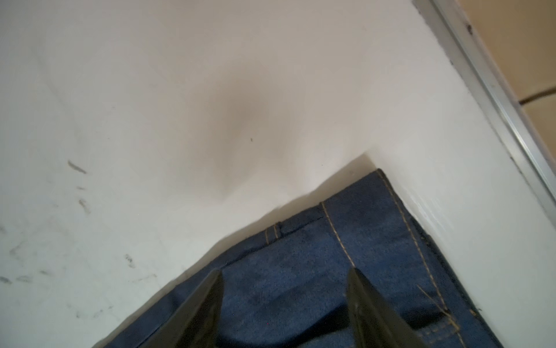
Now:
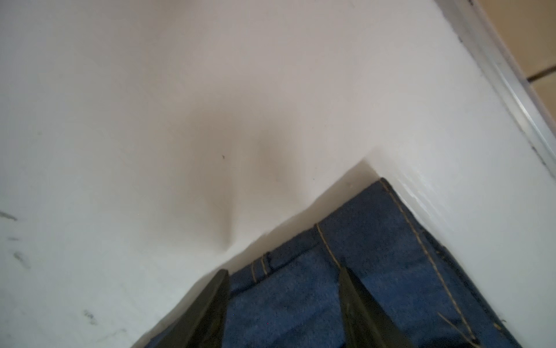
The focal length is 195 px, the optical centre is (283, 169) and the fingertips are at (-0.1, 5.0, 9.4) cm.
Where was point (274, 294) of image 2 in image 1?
[282, 255]
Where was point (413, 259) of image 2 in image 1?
[398, 234]
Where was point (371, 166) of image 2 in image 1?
[370, 159]
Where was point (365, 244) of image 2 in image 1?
[360, 219]
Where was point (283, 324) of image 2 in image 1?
[287, 282]
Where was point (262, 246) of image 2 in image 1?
[274, 216]
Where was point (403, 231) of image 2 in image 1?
[391, 211]
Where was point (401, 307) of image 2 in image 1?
[387, 279]
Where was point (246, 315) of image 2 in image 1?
[257, 270]
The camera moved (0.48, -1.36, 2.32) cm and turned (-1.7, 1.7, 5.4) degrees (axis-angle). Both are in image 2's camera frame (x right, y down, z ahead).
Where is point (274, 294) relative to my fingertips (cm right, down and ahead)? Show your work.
In image 1: (282, 255)
Lens distortion: small
With the camera's turn undone = (282, 255) rotated by (1.7, -1.7, -5.4) degrees = (284, 248)
Disparity in y = 248 - 294 = -46 px
Pixels from centre = 248 - 169 = 79 px
Depth = (focal length * move down - pixels from centre * move ahead) / disparity = (195 * (-1.36) - 79 * 2.32) / (-46) = (-265.2 - 183.28) / (-46) = -448.48 / (-46) = 9.7 cm
Right of the camera ~ -0.4 cm
Down from the camera ~ 5.9 cm
From the fingertips = (right, down, depth) - fingertips = (-0.4, 5.9, 9.7) - (-0.1, 5.0, 9.4) = (-0.3, 0.9, 0.3) cm
If I closed now, would that point be between the fingertips? yes
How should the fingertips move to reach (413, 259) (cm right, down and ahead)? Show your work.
In image 1: (398, 234)
Lens distortion: small
With the camera's turn undone = (398, 234) rotated by (1.7, -1.7, -5.4) degrees = (395, 216)
Disparity in y = 216 - 259 = -43 px
Pixels from centre = 216 - 169 = 47 px
Depth = (focal length * move down - pixels from centre * move ahead) / disparity = (195 * (-1.36) - 47 * 2.32) / (-43) = (-265.2 - 109.04) / (-43) = -374.24 / (-43) = 8.7 cm
Right of the camera ~ 5.8 cm
Down from the camera ~ 3.7 cm
From the fingertips = (right, down, depth) - fingertips = (5.8, 3.7, 8.7) - (-0.1, 5.0, 9.4) = (5.9, -1.3, -0.7) cm
If I closed now, would that point be between the fingertips? no
